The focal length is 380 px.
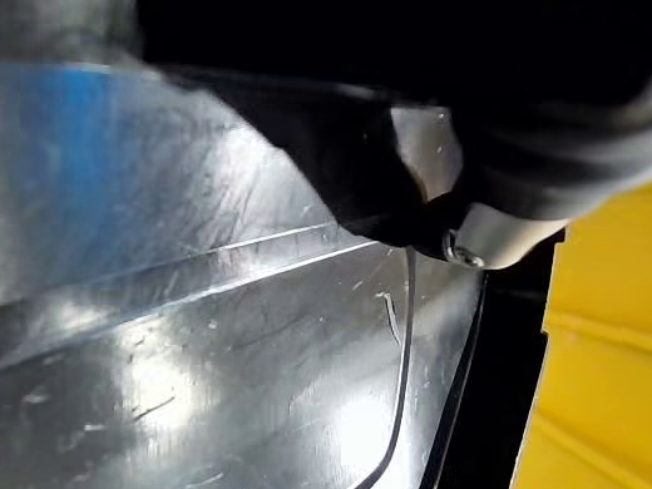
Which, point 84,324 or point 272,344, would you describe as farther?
point 272,344

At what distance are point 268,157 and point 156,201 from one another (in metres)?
0.029

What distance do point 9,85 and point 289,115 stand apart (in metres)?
0.054

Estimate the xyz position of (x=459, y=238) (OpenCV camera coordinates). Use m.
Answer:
(0.034, -0.001, 0.097)

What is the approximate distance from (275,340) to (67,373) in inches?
1.97

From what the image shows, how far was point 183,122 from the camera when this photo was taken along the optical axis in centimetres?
7.8

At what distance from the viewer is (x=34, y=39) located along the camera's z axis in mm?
60

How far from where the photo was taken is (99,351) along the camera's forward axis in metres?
0.073

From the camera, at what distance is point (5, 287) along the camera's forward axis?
0.205 ft

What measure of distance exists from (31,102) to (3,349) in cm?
4.2

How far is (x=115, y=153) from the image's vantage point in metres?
0.071

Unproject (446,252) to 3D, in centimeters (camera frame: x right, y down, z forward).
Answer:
(3.3, 0.2, 10.5)

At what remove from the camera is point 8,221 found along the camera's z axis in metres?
0.062

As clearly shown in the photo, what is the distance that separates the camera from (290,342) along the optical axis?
110 mm

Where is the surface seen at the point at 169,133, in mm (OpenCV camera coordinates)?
(-32, -23, 77)

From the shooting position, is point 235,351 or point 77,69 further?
point 235,351

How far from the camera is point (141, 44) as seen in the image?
0.071 m

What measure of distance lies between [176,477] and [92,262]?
0.188 ft

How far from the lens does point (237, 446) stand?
0.102 metres
